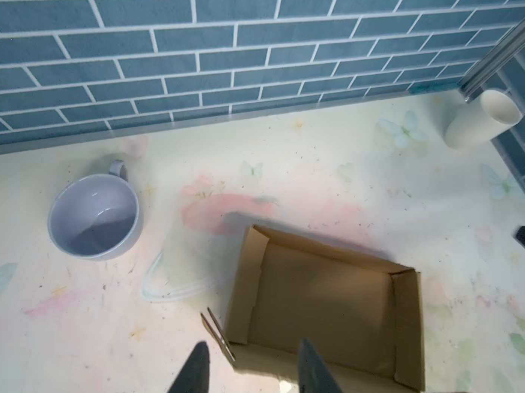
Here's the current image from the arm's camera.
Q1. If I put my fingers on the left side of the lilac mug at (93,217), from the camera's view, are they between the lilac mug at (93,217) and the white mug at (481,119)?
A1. No

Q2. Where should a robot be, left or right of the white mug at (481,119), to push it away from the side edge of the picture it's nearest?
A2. Right

